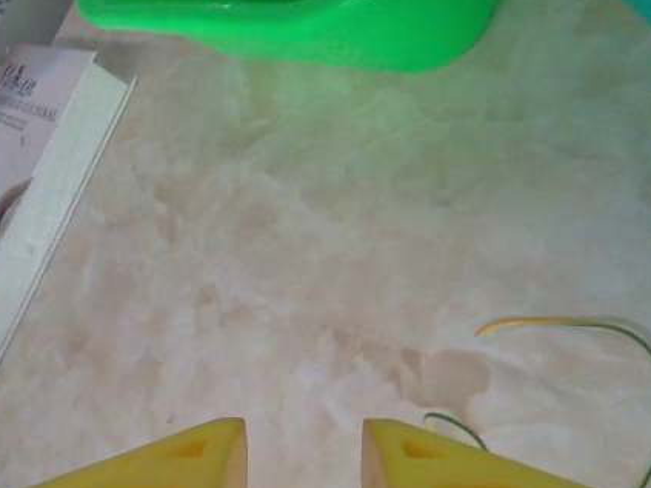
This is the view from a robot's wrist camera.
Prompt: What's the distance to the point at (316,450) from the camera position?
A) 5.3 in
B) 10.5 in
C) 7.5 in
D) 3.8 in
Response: B) 10.5 in

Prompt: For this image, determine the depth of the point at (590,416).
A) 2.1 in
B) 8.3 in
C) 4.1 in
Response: B) 8.3 in

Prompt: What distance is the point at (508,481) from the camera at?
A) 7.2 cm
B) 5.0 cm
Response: A) 7.2 cm

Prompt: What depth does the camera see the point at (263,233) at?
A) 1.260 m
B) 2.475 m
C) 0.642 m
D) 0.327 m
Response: D) 0.327 m

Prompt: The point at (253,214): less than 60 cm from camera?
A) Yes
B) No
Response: A) Yes

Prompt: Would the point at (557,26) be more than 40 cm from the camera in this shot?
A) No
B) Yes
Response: A) No

